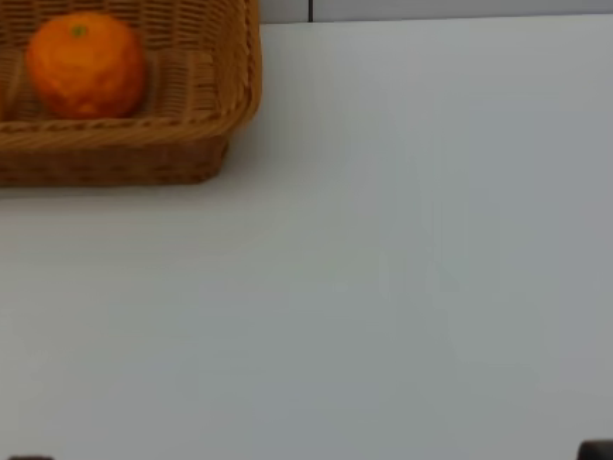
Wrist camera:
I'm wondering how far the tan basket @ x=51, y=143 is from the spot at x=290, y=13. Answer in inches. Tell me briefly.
My estimate is 10.2 in.

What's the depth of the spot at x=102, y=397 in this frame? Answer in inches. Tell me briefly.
Estimated at 17.4 in.

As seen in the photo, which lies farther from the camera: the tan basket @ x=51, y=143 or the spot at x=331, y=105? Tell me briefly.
Probably the spot at x=331, y=105.

